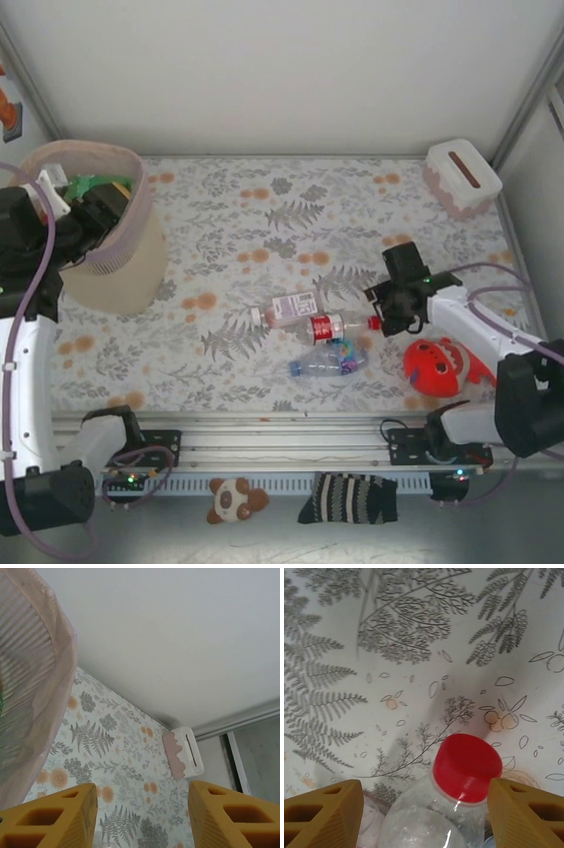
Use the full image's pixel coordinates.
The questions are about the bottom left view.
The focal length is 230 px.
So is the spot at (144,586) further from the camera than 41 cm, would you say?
yep
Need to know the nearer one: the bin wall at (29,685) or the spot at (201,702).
the bin wall at (29,685)
